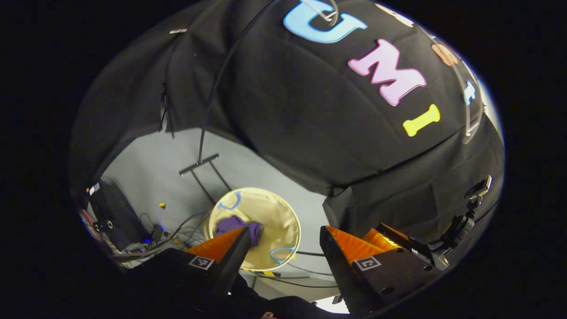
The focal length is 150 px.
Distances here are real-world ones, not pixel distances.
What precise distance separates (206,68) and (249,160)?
0.810 meters

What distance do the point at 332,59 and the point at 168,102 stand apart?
36.93 inches

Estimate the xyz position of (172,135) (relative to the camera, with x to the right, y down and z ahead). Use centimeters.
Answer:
(-84.5, -21.6, 85.6)

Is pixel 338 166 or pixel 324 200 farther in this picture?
pixel 324 200

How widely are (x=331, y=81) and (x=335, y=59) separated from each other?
0.123 m

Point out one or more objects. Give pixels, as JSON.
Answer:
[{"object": "black rack pole", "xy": [204, 126]}, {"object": "round cream laundry hamper", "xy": [268, 223]}, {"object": "crumpled purple garment", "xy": [236, 224]}, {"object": "grey floor", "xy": [154, 173]}]

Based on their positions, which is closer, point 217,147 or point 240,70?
point 240,70

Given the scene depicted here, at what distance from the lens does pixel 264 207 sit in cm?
59.5

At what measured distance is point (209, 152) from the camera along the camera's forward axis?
0.972 metres

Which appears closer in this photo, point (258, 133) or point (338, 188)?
point (258, 133)

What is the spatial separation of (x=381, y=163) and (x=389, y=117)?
1.258ft

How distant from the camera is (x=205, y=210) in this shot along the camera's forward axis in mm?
750

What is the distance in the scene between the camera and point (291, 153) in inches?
40.76

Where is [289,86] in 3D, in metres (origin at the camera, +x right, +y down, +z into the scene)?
(0.029, -0.404, 0.633)

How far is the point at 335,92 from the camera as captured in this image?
58.3 cm

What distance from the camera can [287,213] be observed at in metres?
0.552

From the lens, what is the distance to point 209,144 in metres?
1.001

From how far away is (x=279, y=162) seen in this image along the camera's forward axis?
1164 millimetres
